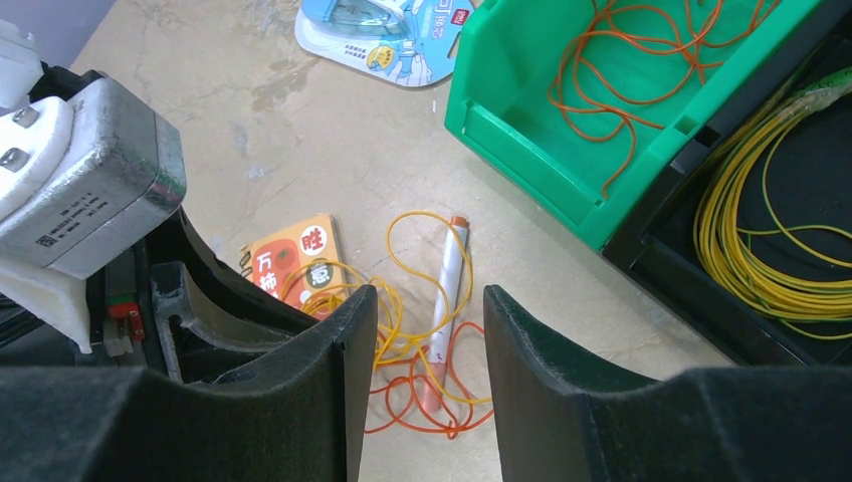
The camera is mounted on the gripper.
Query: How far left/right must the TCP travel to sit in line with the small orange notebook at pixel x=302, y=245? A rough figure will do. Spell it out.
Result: nine centimetres to the left
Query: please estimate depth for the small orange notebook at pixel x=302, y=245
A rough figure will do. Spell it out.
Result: thirty-two centimetres
